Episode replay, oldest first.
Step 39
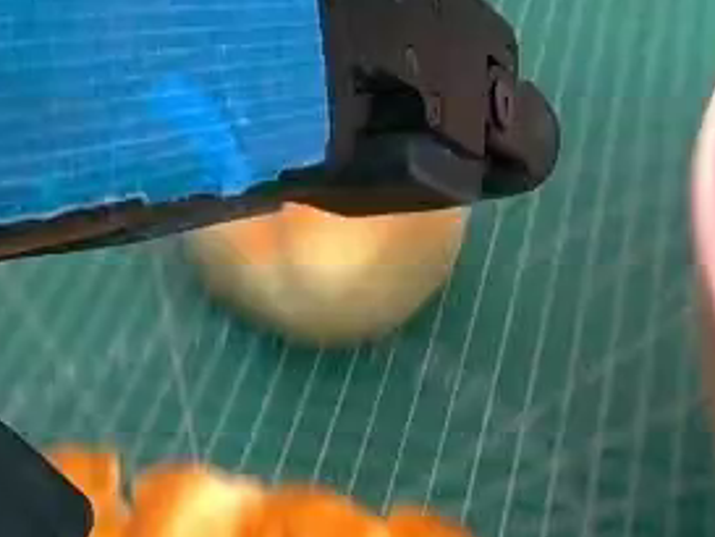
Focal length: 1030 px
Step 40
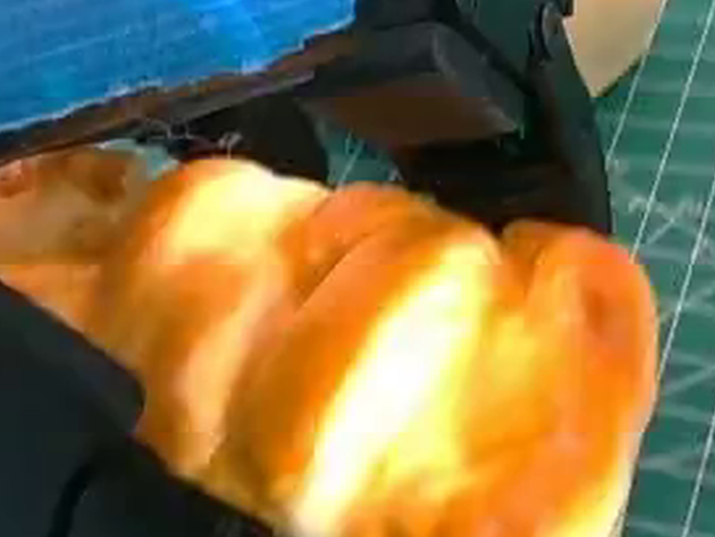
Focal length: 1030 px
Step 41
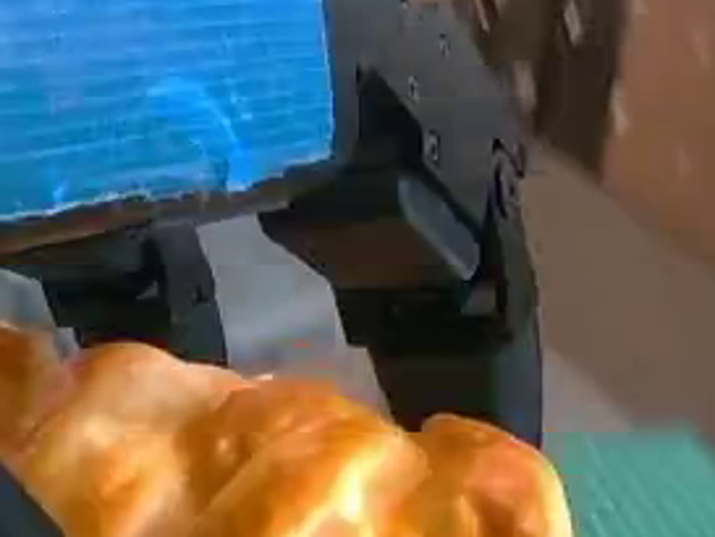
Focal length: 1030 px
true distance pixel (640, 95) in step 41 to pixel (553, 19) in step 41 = 35 cm
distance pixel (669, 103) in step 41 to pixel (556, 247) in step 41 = 37 cm
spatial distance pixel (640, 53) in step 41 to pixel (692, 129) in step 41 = 22 cm
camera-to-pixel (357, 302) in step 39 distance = 26 cm
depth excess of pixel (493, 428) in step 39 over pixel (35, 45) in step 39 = 19 cm
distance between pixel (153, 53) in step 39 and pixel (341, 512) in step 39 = 15 cm
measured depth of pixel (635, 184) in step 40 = 18 cm
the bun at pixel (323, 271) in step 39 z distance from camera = 26 cm
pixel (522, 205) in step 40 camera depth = 15 cm
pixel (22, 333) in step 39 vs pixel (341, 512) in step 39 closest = Pixel (341, 512) in step 39
